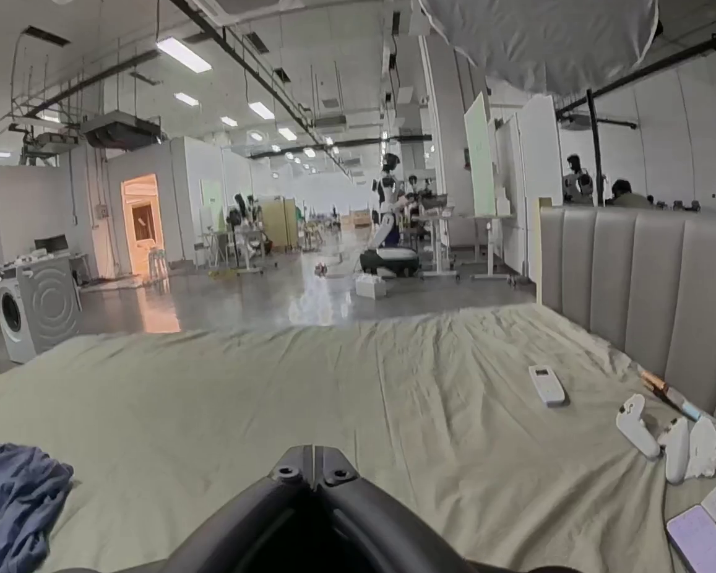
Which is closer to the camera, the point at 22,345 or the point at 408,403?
the point at 408,403

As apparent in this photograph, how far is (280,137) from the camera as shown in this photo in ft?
25.459

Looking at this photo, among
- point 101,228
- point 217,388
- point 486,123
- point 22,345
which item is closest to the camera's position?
point 217,388

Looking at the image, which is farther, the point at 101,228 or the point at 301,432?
the point at 101,228

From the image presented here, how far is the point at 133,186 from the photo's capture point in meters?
6.722

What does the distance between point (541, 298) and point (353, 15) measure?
24.117ft

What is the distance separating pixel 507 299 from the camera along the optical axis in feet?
9.919

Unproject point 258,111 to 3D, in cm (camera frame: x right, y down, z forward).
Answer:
(-216.5, -400.3, 714.7)

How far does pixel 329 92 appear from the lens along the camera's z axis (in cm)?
790.2

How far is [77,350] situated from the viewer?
103.7cm

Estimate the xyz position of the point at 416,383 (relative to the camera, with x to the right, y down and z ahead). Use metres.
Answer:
(0.128, 0.205, 0.728)

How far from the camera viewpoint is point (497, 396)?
63.8 cm

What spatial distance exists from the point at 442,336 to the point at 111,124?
292.68 inches

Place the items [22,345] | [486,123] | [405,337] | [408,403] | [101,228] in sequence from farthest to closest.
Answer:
[101,228] > [486,123] > [22,345] > [405,337] > [408,403]

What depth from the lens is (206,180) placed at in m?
7.254

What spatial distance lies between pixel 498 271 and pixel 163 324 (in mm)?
3821

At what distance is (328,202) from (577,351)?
289.64 inches

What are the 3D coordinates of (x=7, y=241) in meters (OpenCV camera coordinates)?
(-6.782, -1.000, 4.489)

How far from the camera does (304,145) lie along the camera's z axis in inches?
308.28

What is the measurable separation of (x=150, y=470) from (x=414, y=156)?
7.977 metres

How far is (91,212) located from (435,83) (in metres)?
7.586

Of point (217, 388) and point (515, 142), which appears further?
point (515, 142)

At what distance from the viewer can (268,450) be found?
52.4 centimetres
